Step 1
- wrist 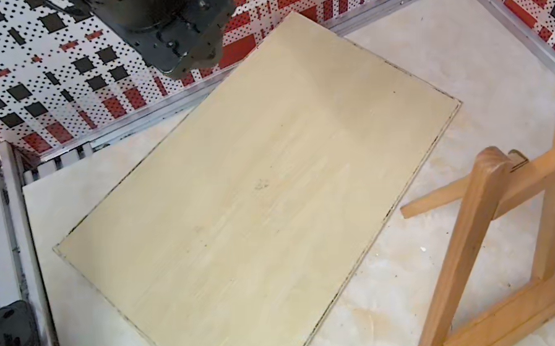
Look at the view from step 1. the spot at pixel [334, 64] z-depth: 609 mm.
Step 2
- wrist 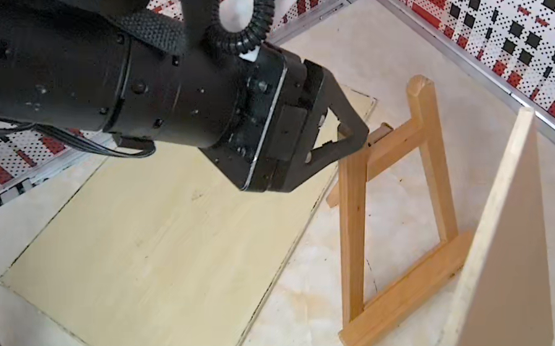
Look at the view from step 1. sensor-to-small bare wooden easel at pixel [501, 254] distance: 455 mm.
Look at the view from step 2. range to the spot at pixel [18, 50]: 155 mm.
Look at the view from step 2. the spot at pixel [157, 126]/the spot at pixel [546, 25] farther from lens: The spot at pixel [546, 25].
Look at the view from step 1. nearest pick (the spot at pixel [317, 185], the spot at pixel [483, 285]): The spot at pixel [483, 285].
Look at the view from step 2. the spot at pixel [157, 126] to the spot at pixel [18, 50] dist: 59 mm.
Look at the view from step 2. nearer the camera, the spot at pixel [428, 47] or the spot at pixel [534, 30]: The spot at pixel [534, 30].
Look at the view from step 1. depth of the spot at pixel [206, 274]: 492 mm.
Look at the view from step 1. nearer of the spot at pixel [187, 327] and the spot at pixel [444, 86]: The spot at pixel [187, 327].
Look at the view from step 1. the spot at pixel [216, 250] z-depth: 503 mm.
